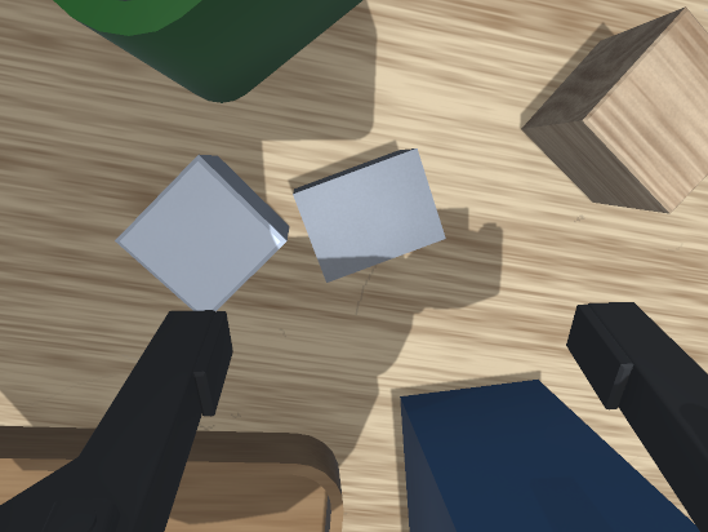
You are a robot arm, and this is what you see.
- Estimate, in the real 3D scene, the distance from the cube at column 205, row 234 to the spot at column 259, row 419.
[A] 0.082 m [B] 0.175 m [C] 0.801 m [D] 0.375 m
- [A] 0.082 m
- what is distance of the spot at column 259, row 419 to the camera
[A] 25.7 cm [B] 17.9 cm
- [B] 17.9 cm
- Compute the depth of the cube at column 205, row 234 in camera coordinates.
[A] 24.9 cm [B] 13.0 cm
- [B] 13.0 cm
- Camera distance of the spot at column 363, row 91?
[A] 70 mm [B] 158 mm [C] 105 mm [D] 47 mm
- [B] 158 mm
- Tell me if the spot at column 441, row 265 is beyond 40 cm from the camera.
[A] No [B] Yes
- [A] No
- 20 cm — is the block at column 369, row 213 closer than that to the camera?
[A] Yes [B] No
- [A] Yes
